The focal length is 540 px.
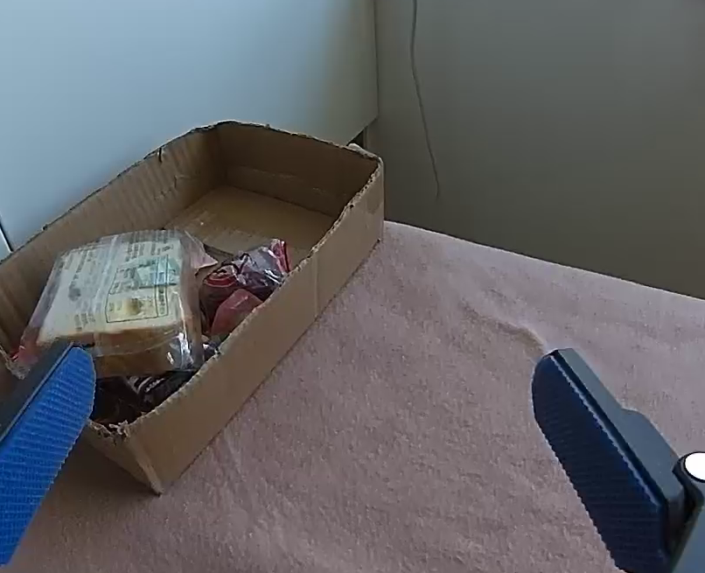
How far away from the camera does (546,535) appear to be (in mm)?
222

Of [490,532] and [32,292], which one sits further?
[32,292]

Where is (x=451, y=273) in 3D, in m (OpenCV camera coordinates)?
(0.066, -0.008, 0.357)

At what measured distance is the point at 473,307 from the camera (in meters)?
0.333

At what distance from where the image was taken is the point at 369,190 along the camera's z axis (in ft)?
1.083

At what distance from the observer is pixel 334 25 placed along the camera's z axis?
0.626m

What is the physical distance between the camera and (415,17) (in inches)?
26.69

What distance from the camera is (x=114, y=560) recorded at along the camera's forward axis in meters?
0.213

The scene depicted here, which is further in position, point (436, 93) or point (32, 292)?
point (436, 93)

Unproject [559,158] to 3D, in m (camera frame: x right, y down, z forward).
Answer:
(0.292, -0.169, 0.702)

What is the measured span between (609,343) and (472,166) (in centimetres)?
51.4

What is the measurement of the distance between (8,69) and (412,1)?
0.559m

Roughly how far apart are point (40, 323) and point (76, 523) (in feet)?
0.342

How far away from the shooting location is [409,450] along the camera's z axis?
26.4 cm

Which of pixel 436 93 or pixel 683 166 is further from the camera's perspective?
pixel 436 93

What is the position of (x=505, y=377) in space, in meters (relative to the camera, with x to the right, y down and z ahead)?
(0.085, 0.053, 0.293)

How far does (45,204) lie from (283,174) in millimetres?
185

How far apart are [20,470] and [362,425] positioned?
0.215m

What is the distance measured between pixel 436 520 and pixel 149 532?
134 mm

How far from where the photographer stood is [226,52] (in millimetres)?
469

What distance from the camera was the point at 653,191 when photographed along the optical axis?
0.661 meters

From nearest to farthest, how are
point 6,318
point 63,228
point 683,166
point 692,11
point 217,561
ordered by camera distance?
point 217,561 → point 6,318 → point 63,228 → point 692,11 → point 683,166

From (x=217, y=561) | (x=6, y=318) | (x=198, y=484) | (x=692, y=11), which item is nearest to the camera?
(x=217, y=561)
